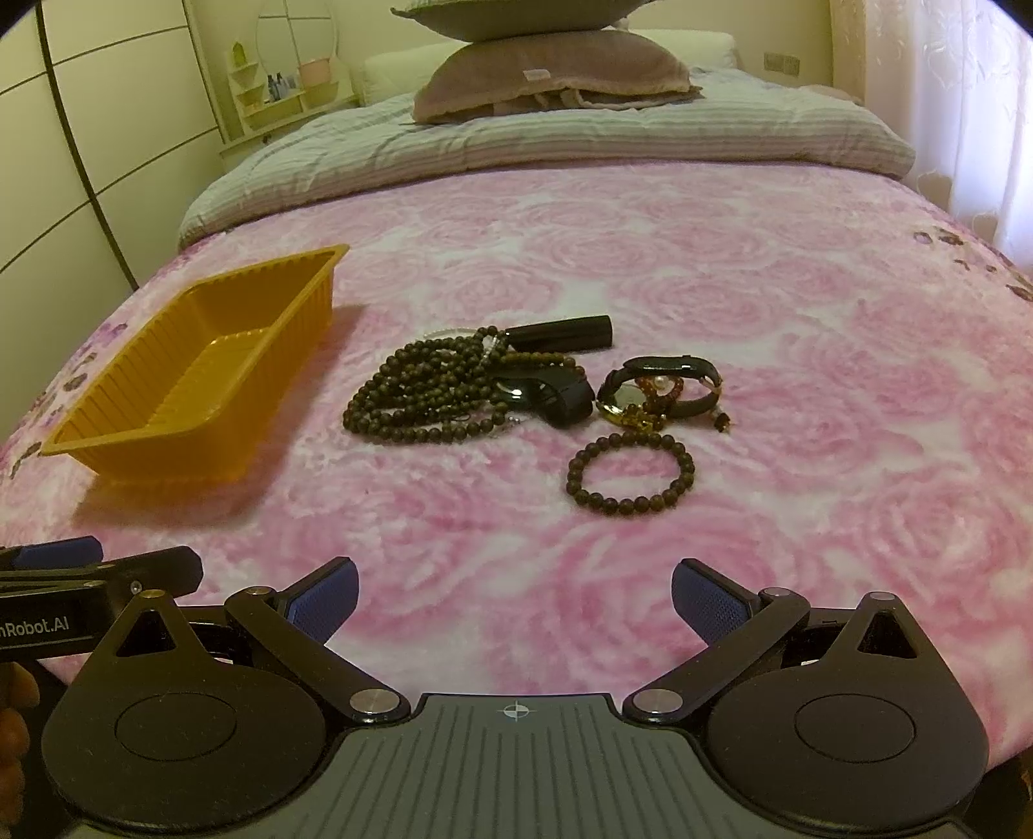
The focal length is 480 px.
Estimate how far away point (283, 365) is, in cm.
32.6
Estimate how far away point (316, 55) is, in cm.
148.7
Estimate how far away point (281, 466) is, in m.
0.284
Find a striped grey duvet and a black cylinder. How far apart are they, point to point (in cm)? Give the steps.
Striped grey duvet: at (549, 135), depth ≈ 65.0 cm
Black cylinder: at (558, 332), depth ≈ 33.7 cm
Difference in the image plane ≈ 41.6 cm
Depth difference = 65.0 - 33.7 = 31.3 cm
Straight-line distance = √(difference in the image plane² + depth difference²) = √(41.6² + 31.3²) = 52.1 cm
